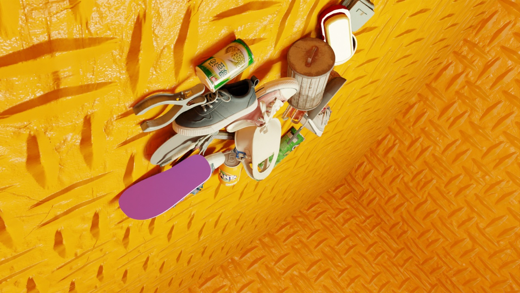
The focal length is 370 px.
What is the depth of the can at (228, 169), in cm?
131.4
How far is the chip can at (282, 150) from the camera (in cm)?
155.3
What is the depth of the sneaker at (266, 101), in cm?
101.9
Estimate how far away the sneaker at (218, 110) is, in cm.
91.1
